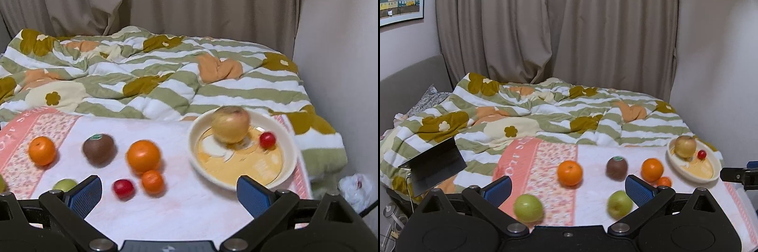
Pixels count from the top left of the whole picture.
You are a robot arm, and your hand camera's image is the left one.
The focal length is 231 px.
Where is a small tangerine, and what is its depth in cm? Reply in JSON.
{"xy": [152, 181], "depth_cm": 33.8}
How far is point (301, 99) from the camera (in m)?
0.800
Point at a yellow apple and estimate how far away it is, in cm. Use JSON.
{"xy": [230, 125], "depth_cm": 38.0}
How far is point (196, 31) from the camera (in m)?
1.454
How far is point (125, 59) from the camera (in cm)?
117.7
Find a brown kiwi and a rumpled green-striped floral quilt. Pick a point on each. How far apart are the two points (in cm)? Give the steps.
Brown kiwi: at (98, 149), depth ≈ 38.5 cm
Rumpled green-striped floral quilt: at (133, 73), depth ≈ 103.0 cm
Offset in the image plane ≈ 27.7 cm
Depth offset = 103.0 − 38.5 = 64.5 cm
Straight-line distance = √(offset in the image plane² + depth offset²) = √(27.7² + 64.5²) = 70.2 cm
